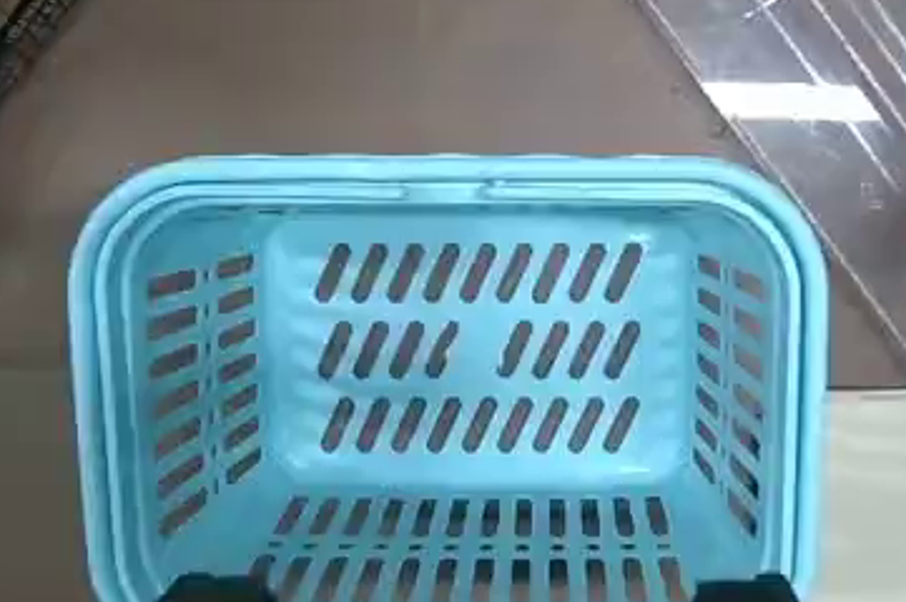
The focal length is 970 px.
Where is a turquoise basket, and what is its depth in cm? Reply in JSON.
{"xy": [480, 402], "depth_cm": 59.7}
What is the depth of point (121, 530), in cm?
42.8
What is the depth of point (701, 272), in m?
0.561
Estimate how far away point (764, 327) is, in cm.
44.0
